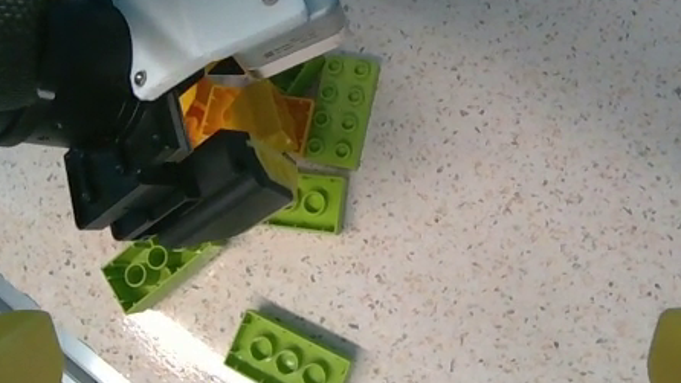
**If someone slid the light green lego at column 316, row 209 over to the green brick at column 300, row 370, would it travel up or down in the frame?**
down

**Does a 0.1 metres forward stroke of the gripper carry the fingertips past the light green lego at column 316, row 209? True or false?**
false

**Which sideways direction should the gripper take to stay clear of the green brick at column 300, row 370?**
right

**Is the gripper's fingertip position short of the green brick at column 300, row 370 after moving 0.3 metres forward? True or false?**
false

